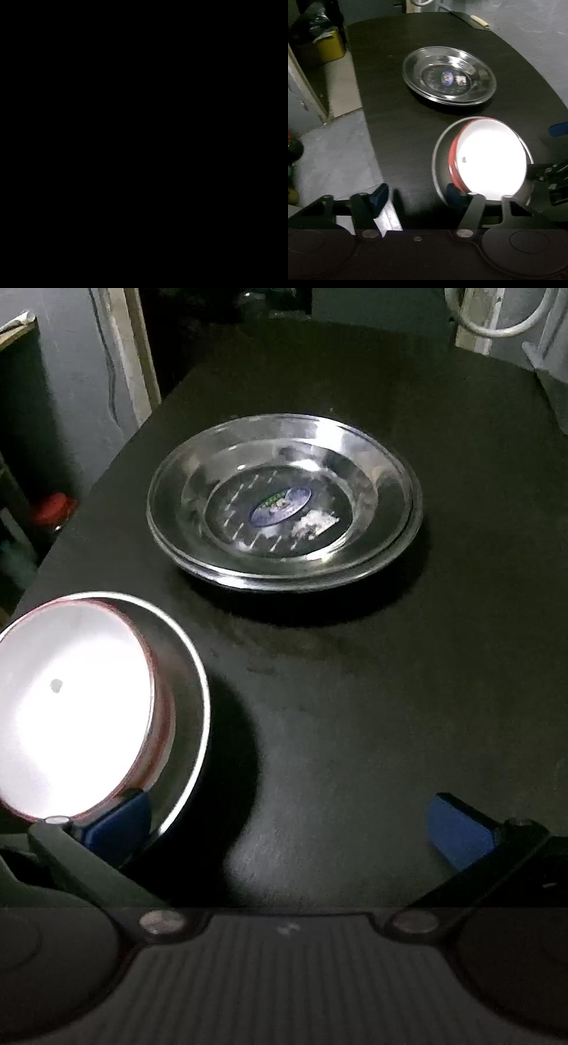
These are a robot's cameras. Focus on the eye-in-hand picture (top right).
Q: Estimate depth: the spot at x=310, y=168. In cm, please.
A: 89 cm.
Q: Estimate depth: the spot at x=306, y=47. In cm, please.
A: 105 cm.
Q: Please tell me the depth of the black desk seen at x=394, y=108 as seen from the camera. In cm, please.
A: 24 cm.
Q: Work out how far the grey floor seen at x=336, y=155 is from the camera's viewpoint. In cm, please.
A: 95 cm.
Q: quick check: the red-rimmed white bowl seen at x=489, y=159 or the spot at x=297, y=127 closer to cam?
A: The red-rimmed white bowl seen at x=489, y=159.
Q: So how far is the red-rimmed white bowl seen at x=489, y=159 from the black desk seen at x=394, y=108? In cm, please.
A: 16 cm.
